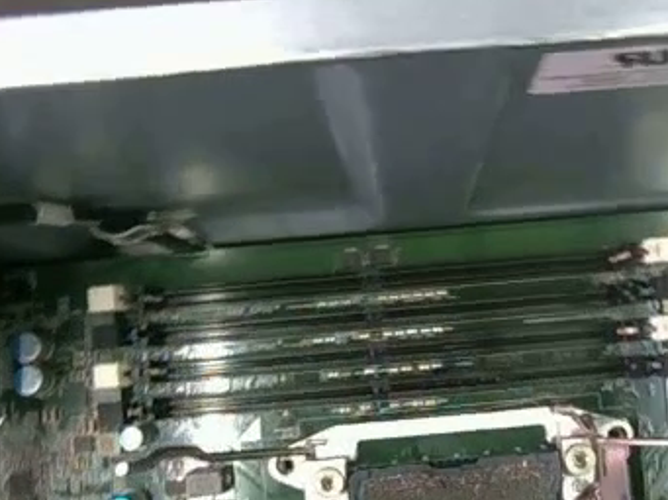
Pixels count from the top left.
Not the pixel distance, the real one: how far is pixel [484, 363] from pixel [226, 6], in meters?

About 0.157 m

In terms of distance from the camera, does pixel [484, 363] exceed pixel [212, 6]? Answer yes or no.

Yes

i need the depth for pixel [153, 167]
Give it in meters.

About 0.156 m

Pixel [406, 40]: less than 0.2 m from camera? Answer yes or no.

Yes

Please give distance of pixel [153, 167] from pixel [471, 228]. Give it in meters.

About 0.099 m

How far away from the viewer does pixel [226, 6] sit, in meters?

About 0.077 m

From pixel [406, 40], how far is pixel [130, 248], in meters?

About 0.162 m

